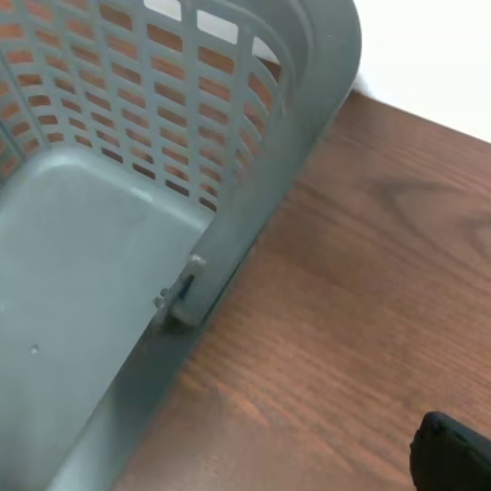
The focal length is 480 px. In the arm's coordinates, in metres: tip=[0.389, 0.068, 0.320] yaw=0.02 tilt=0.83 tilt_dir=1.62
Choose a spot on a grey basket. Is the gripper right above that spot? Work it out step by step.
Grey basket: at (54, 141)
Where the gripper would land: (207, 450)
Gap right in the picture: about -0.146 m
Gap up in the picture: about 0.273 m
Picture right, in the arm's axes = (cos(yaw), sin(yaw)) = (cos(0.02), sin(0.02)) = (1.000, 0.020)
Picture up, in the arm's axes = (-sin(yaw), cos(yaw)) = (-0.020, 1.000)
Move = gap right * picture right + gap up * picture up = -0.146 * (1.000, 0.020) + 0.273 * (-0.020, 1.000) = (-0.151, 0.270) m
Goal = tip + move = (0.389, 0.068) + (-0.151, 0.270) = (0.238, 0.338) m
Length of the move = sqrt((-0.151)^2 + 0.270^2) = 0.309 m
Lined up (within 0.02 m)? 0.309 >= 0.02, so no
